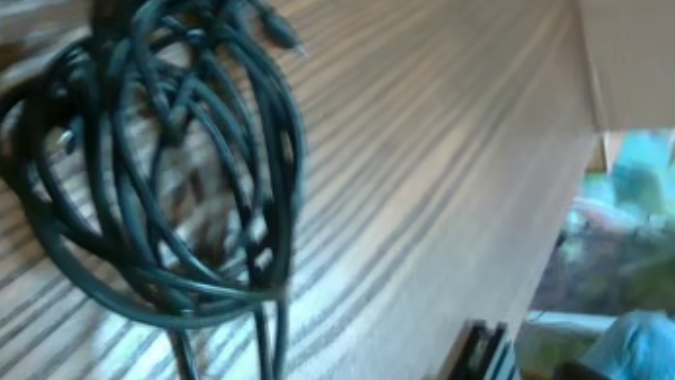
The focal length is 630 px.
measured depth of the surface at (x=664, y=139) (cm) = 219
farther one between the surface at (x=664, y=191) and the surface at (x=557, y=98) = surface at (x=664, y=191)
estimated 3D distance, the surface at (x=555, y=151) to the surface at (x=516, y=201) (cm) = 11
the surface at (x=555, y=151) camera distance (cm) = 56
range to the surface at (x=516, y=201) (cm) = 48
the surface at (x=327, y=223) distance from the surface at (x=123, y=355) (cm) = 11
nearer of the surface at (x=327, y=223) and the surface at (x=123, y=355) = surface at (x=123, y=355)
